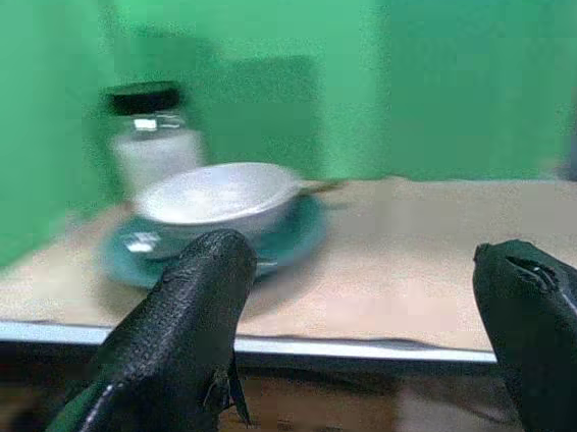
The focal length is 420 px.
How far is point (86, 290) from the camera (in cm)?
37.7
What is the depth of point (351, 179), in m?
0.587
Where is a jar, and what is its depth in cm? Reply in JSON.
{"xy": [155, 145], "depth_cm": 51.4}
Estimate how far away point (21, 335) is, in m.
0.331
